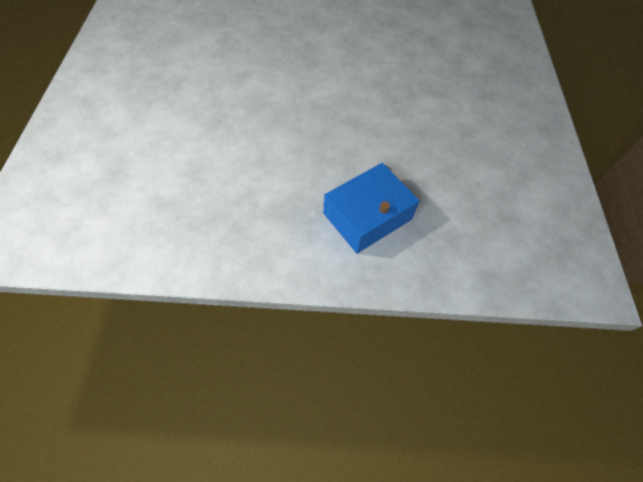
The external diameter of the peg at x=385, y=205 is 1.5 centimetres.
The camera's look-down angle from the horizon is 60°.
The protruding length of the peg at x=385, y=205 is 1.4 centimetres.
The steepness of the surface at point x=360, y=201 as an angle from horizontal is 0°.
